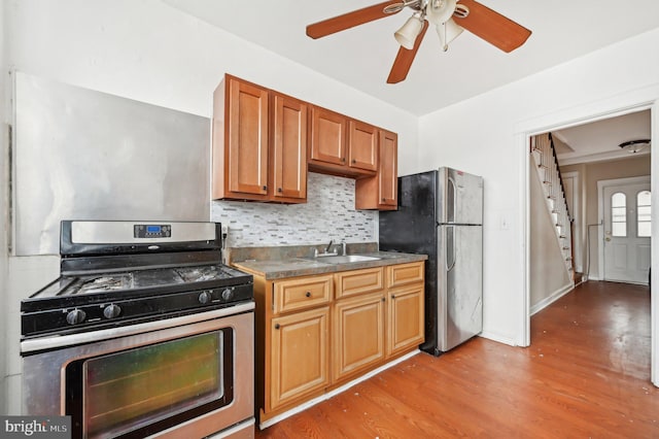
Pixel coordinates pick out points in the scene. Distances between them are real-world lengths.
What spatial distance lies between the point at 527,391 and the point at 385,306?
1091 millimetres

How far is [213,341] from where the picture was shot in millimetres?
1395

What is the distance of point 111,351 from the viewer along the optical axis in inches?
44.3

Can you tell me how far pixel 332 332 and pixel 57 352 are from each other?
1.34m

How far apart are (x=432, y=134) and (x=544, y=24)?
1558 mm

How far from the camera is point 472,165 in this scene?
124 inches

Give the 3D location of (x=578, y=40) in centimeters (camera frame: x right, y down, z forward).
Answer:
(189, -136, 218)

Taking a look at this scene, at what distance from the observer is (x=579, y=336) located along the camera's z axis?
9.62 ft

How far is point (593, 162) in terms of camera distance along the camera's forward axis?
559cm

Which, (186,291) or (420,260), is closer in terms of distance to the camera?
(186,291)

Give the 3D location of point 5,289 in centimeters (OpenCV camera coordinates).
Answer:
(-158, 34, 140)

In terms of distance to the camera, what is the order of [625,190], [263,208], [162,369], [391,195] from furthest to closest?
[625,190]
[391,195]
[263,208]
[162,369]

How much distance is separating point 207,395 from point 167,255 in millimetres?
819

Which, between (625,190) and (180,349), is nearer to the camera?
(180,349)

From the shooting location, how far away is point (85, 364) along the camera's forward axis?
1091 millimetres

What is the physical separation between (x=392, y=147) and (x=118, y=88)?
2.13 metres

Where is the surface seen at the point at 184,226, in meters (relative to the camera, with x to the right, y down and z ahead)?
(-0.91, 0.04, 1.80)

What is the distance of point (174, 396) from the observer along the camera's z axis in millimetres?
1292

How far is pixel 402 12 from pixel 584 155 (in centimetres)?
544

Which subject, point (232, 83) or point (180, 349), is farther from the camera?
point (232, 83)

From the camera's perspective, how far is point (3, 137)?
1.39 meters

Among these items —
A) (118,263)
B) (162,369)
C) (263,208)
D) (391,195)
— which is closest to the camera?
(162,369)
